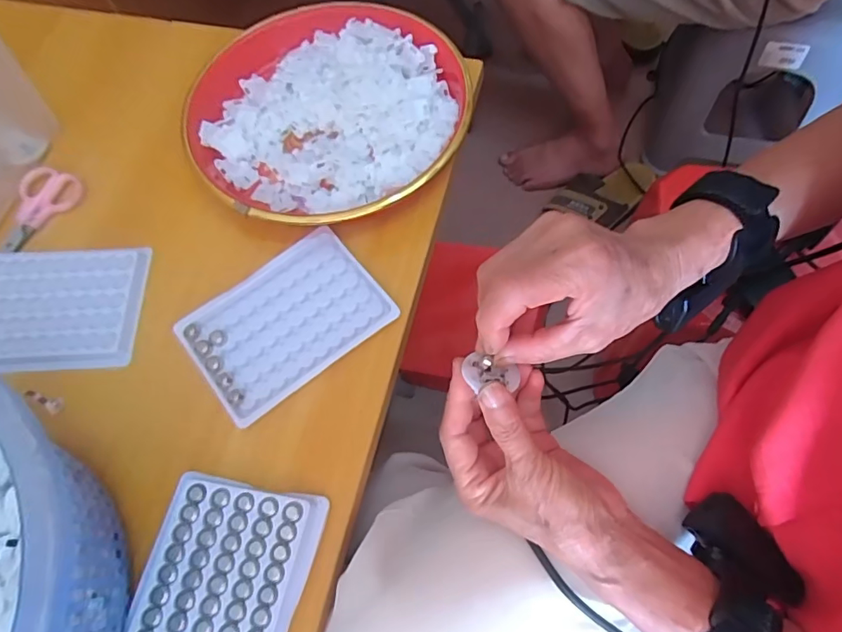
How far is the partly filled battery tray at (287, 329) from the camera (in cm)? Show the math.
Endpoints: (207, 382), (365, 269)
True span ~ 13.6 cm
Apparent span = sqrt((365 - 207)**2 + (382 - 269)**2) = 194 px
Focal length ~ 500 px
Depth = focal length * true span / apparent span = 500 * 13.6 / 194 = 35.1 cm
